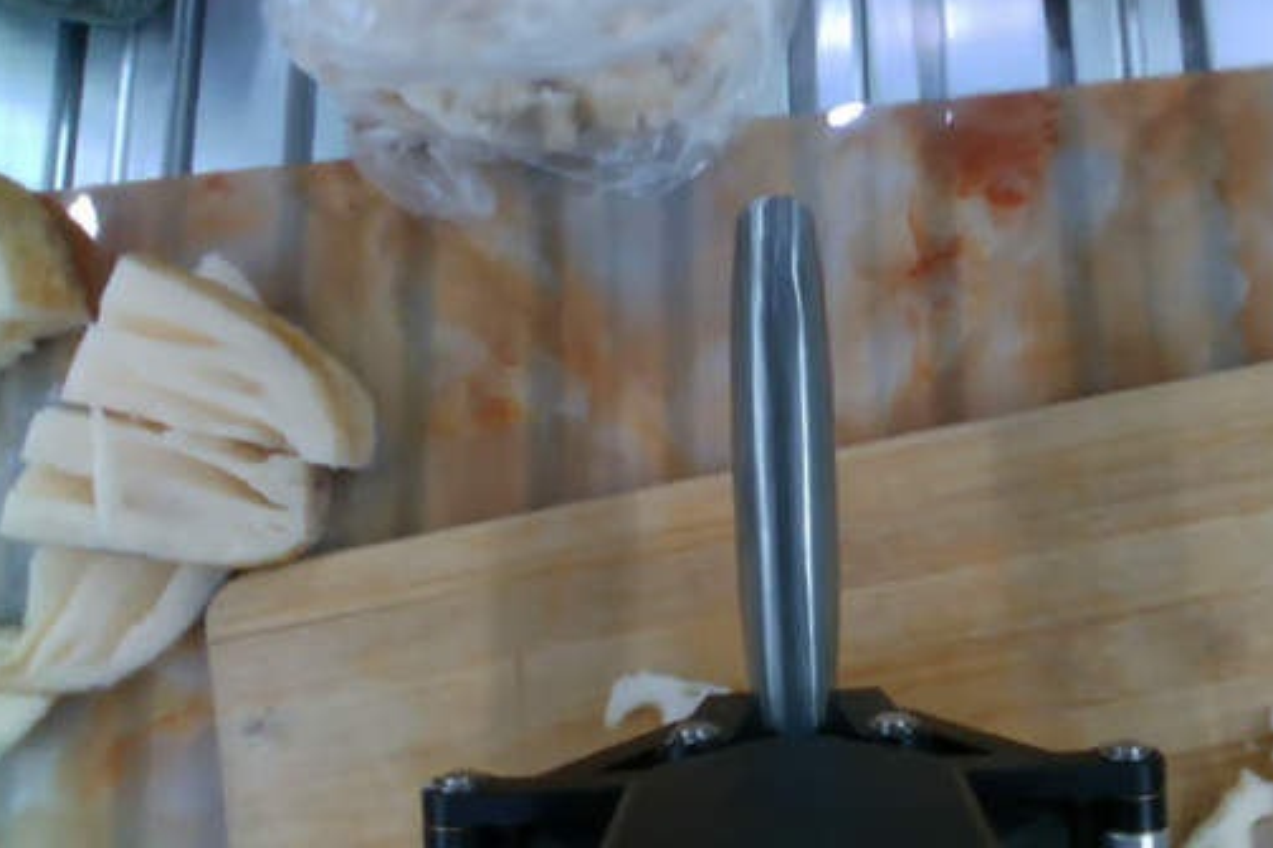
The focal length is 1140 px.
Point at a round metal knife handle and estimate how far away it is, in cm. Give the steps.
Position in the image: (780, 325)
Opposite edges: (736, 468), (834, 465)
Apparent size = sqrt((834 - 736)**2 + (468 - 465)**2) = 98 px
Actual size ~ 1.4 cm
Distance from the camera = focal length * actual size / apparent size = 1140 * 1.4 / 98 = 16.3 cm
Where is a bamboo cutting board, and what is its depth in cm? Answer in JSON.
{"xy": [1152, 560], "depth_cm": 30.5}
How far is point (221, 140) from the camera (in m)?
0.371
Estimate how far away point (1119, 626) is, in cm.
30.3
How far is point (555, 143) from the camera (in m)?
0.344
